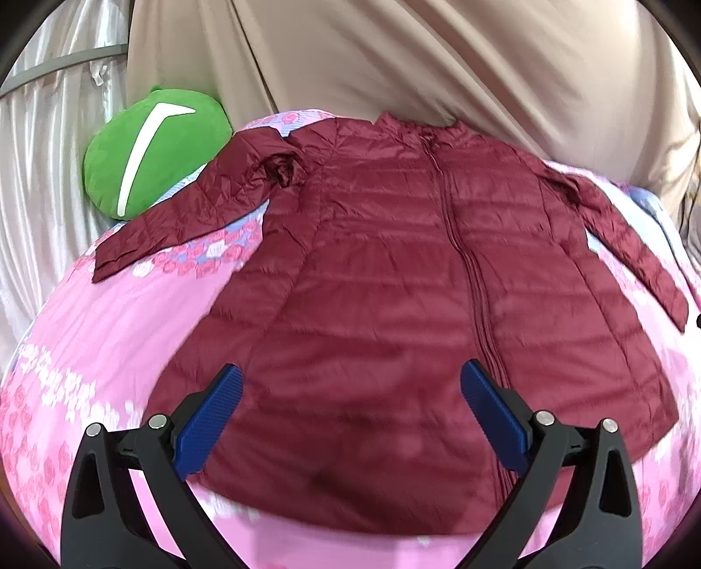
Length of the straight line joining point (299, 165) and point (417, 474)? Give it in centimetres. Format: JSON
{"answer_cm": 41.1}
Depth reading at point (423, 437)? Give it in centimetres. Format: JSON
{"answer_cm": 15.4}
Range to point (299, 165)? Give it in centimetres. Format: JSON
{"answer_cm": 38.4}
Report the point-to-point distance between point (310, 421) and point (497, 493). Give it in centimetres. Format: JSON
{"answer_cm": 14.1}
